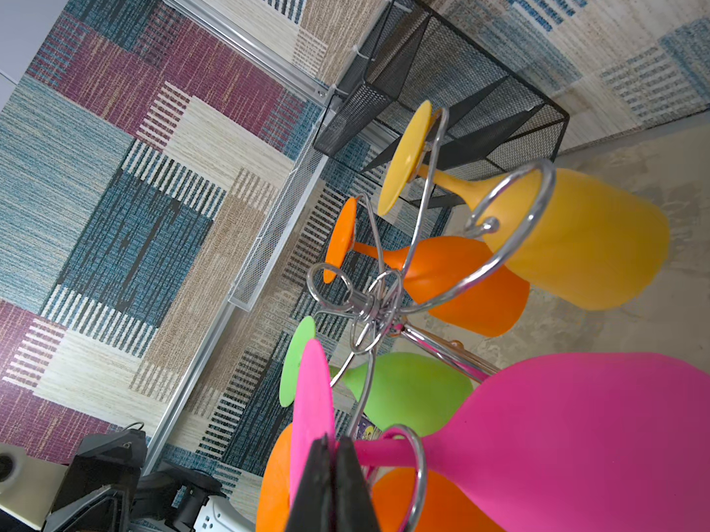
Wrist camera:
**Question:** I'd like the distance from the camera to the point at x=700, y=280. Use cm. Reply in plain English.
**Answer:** The distance from the camera to the point at x=700, y=280 is 36.4 cm.

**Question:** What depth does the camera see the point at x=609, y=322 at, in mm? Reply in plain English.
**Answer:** From where the picture was taken, the point at x=609, y=322 is about 421 mm away.

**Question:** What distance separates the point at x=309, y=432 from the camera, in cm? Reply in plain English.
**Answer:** The point at x=309, y=432 sits 10.2 cm from the camera.

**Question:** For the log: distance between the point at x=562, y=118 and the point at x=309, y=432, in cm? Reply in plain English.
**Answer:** The point at x=562, y=118 and the point at x=309, y=432 are 57.5 cm apart.

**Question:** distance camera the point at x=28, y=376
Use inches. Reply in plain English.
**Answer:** From where the picture was taken, the point at x=28, y=376 is about 24.7 in away.

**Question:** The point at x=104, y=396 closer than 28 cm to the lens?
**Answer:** no

